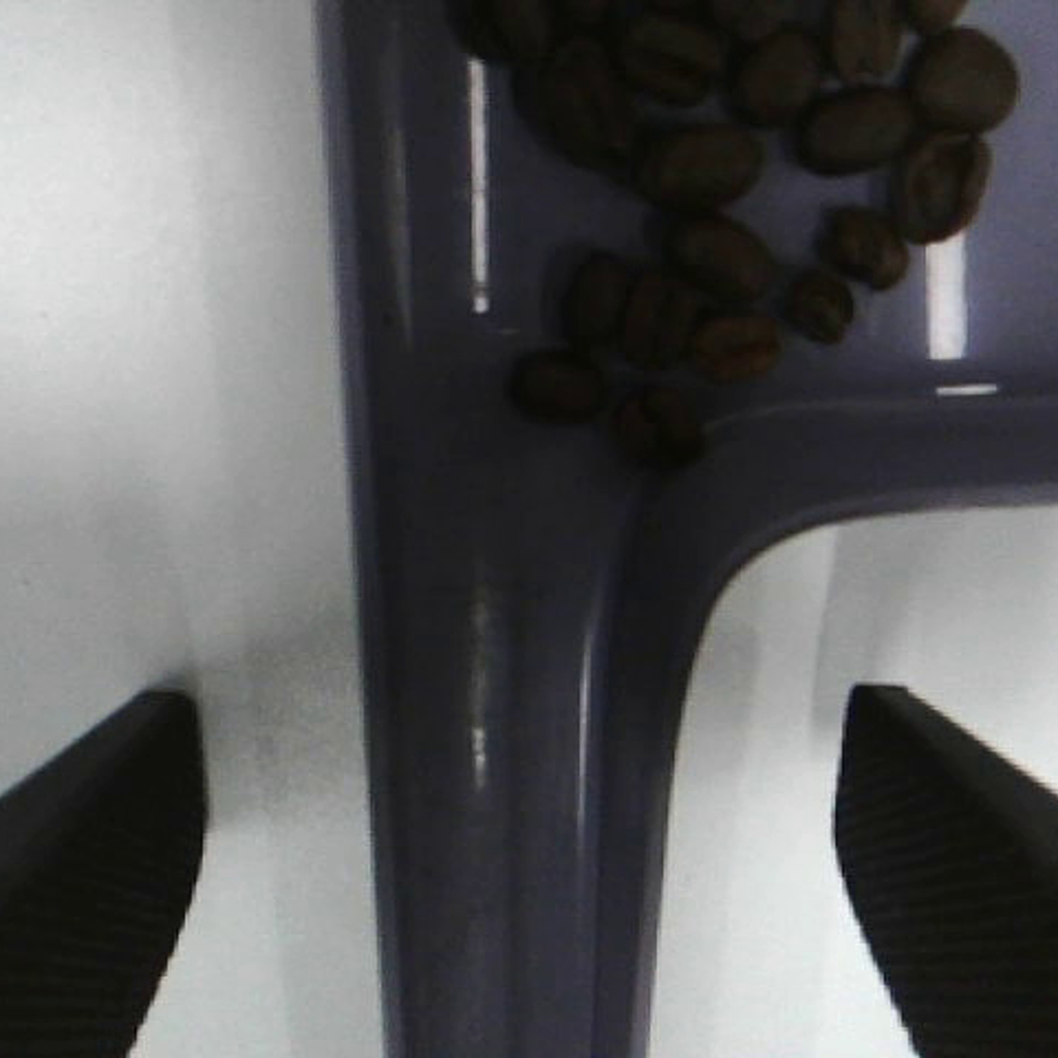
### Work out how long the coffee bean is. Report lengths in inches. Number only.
0.5

